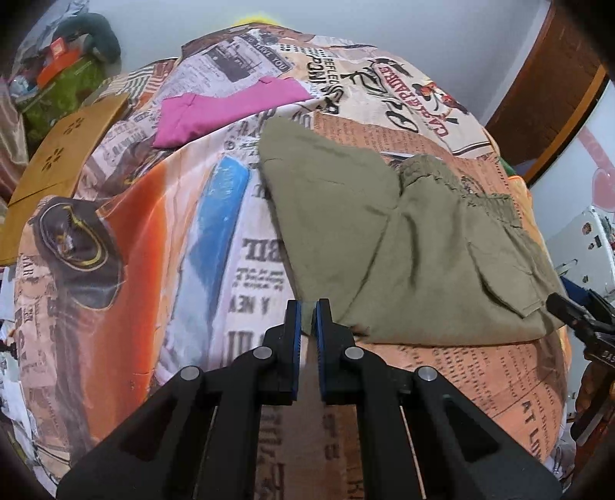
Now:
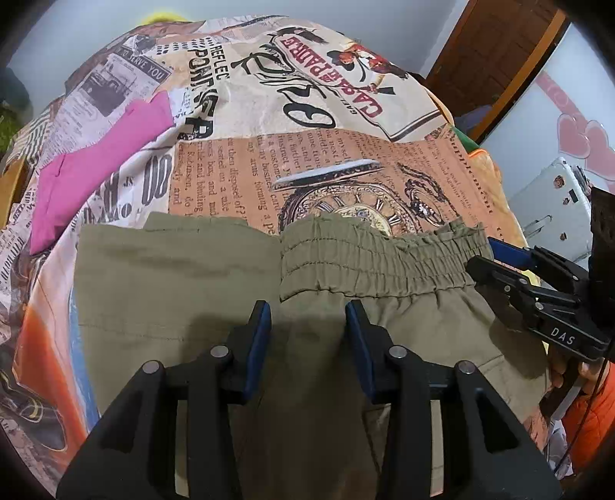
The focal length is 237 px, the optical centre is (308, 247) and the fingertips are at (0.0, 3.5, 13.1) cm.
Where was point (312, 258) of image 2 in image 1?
[424, 167]
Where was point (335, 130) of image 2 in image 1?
[418, 135]
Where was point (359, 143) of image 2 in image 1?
[433, 147]
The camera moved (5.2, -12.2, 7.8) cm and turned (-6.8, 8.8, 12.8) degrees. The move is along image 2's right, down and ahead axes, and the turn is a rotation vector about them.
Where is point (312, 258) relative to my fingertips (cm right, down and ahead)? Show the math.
Match in image 1: (424, 167)
Lens distortion: too large to triangulate
Depth: about 12.4 cm
Right of the camera = (x - centre x) * depth / focal length = (312 - 308) * 12.4 / 237 = 0.2 cm
Down from the camera = (y - centre y) * depth / focal length = (258 - 247) * 12.4 / 237 = 0.6 cm
Offset = (right, down, depth) - fingertips = (0.2, 0.6, 12.4) - (0.0, 3.5, 13.1) = (0.2, -2.9, -0.7) cm
Would closing now pinch that exact spot? no
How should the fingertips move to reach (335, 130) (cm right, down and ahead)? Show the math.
Match in image 1: (418, 135)
Lens distortion: too large to triangulate
Depth: about 24.8 cm
Right of the camera: about 3.1 cm
Down from the camera: about -13.5 cm
Offset = (right, down, depth) - fingertips = (3.1, -13.5, 24.8) - (0.0, 3.5, 13.1) = (3.1, -17.0, 11.7) cm
Would closing now pinch that exact spot? no
